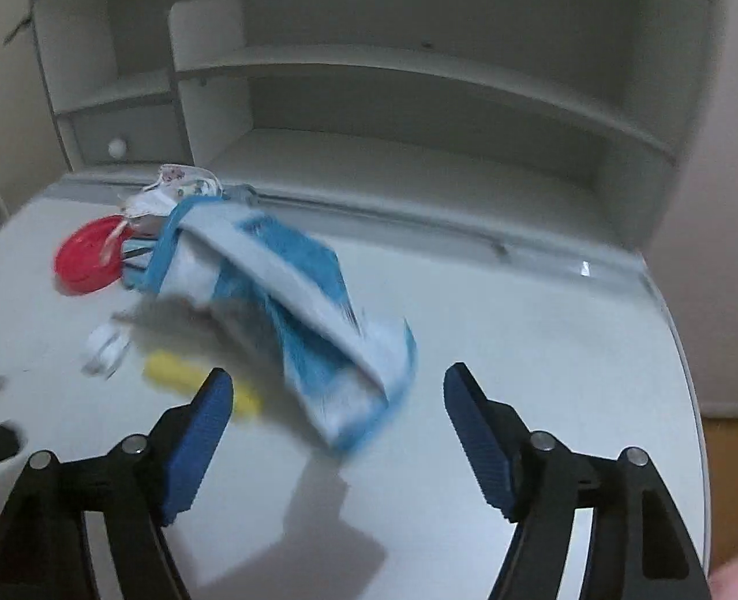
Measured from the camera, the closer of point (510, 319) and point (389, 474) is point (389, 474).
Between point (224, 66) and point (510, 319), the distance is 32 cm.
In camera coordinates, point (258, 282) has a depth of 15 cm.
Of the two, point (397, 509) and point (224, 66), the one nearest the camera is point (397, 509).
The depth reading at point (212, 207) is 17 cm.
